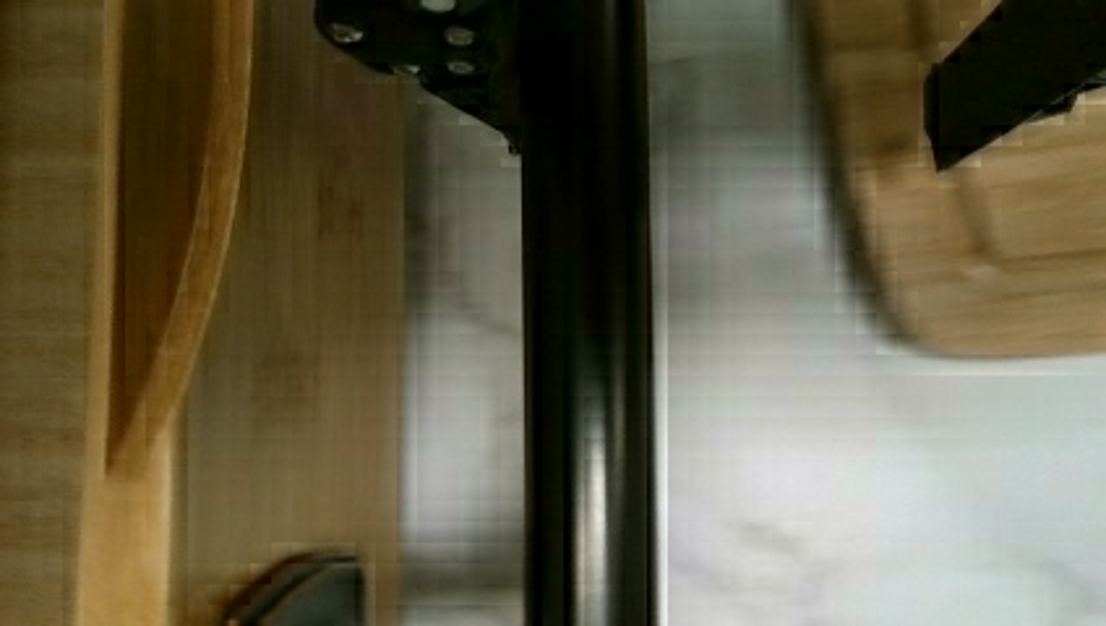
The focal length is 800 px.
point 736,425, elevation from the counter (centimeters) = 0
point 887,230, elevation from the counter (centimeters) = 2
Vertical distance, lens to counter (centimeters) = 22
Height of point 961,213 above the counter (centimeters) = 2
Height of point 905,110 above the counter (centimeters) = 2
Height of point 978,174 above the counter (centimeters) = 2
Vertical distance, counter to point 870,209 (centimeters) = 2
